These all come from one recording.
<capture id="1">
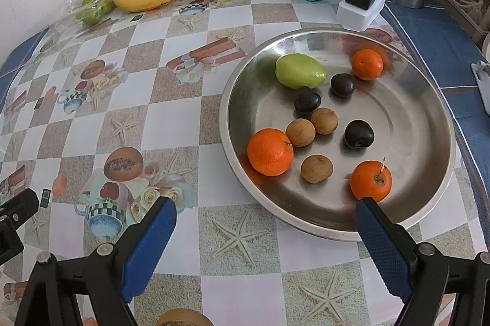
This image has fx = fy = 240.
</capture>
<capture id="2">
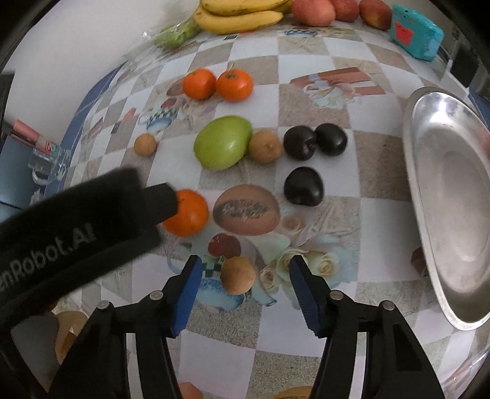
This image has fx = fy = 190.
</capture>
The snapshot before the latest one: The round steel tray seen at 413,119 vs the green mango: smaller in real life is the green mango.
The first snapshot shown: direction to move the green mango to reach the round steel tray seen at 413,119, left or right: right
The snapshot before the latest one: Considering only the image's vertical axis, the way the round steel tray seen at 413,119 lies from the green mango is down.
